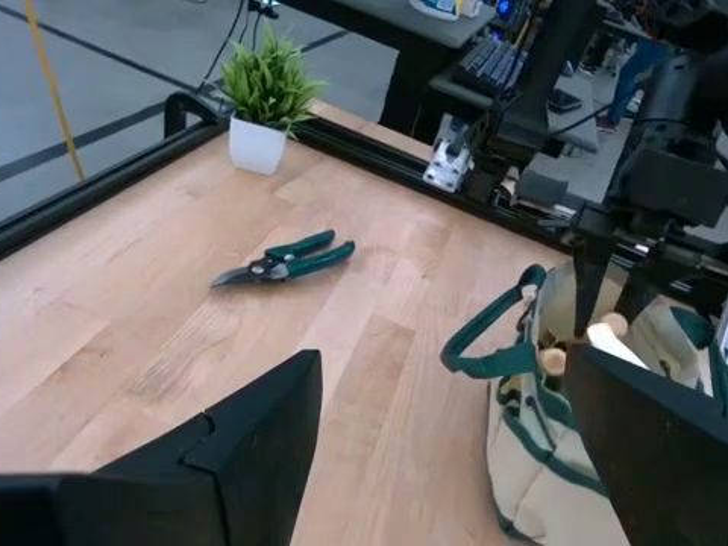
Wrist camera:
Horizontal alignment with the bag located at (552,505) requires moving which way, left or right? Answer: Right.
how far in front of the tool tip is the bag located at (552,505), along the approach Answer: Roughly 6.1 in.
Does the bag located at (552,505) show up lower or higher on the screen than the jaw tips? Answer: Lower.
